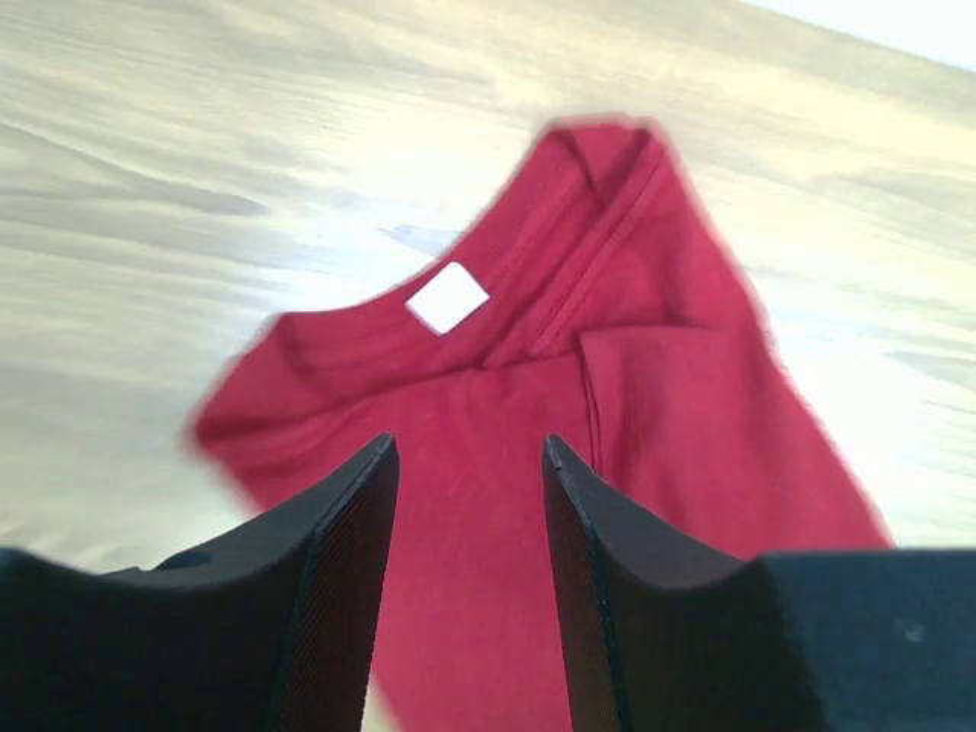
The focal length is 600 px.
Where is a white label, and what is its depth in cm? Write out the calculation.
Pixel: (452, 296)
Opposite edges: (422, 321), (471, 278)
Apparent span = √((471 − 422)² + (321 − 278)²) = 65 px
Real span ≈ 2.9 cm
Depth = focal length × real span ÷ apparent span = 600 × 2.9 ÷ 65 = 26.8 cm
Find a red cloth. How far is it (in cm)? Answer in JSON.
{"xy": [615, 339], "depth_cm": 26.4}
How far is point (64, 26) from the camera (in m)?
0.26
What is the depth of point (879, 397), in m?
0.28
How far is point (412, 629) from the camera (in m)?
0.26
